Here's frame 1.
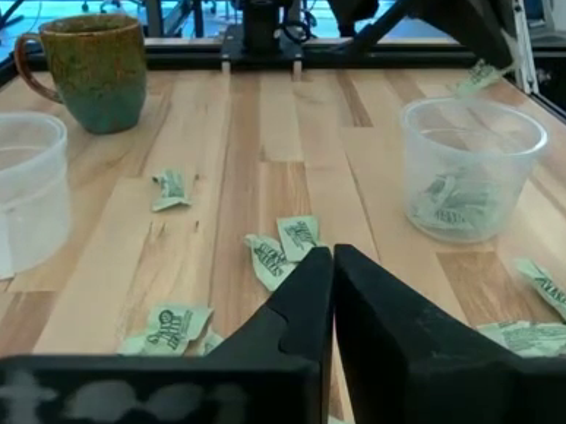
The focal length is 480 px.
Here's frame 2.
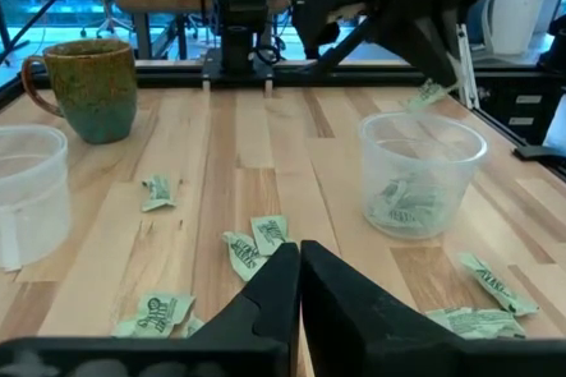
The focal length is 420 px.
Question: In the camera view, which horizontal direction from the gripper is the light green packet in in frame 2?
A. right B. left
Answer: B

